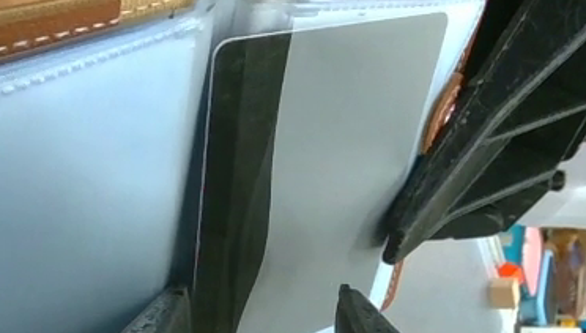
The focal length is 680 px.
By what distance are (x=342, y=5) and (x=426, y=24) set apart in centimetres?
2.3

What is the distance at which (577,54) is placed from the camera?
0.187 metres

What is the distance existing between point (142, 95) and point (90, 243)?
0.027 meters

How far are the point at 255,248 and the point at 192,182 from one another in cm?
2.3

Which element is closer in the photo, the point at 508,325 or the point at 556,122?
the point at 556,122

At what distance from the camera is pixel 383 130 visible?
14.7 cm

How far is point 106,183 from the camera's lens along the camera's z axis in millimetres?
112

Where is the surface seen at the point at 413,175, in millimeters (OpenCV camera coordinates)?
(28, 2, 161)

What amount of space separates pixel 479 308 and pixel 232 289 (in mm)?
719

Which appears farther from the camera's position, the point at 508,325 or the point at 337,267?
the point at 508,325

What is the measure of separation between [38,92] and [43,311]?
4.1cm

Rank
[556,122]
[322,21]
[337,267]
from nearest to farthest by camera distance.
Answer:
[322,21], [337,267], [556,122]

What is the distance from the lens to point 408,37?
0.452 ft

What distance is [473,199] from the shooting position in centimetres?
19.0

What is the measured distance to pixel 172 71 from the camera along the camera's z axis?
0.112 meters

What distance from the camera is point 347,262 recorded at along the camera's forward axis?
163 millimetres

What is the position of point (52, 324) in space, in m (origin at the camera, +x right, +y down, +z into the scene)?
(-0.042, 0.028, 0.116)

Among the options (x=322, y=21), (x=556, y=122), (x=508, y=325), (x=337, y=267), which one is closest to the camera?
(x=322, y=21)

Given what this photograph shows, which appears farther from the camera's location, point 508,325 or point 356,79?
point 508,325

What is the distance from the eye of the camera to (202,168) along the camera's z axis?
0.417 ft

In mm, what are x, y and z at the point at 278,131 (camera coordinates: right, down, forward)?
(-3, -6, 129)

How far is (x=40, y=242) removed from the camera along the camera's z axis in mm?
107
